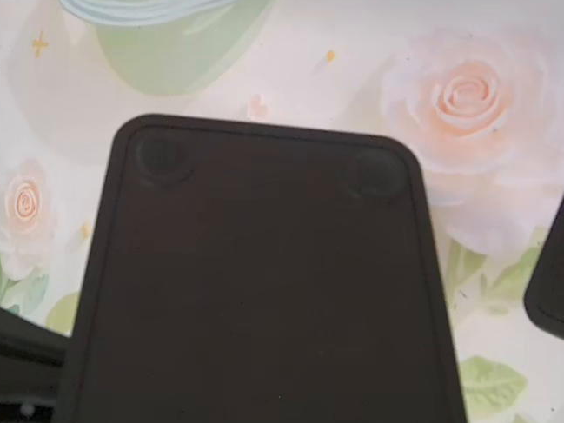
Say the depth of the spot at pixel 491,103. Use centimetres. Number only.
30.6
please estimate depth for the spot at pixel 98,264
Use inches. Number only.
4.4
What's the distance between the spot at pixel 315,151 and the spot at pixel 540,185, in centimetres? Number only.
20.7
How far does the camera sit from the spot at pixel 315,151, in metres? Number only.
0.127
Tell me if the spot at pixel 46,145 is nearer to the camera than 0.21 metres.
nope
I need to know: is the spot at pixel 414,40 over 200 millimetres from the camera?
yep
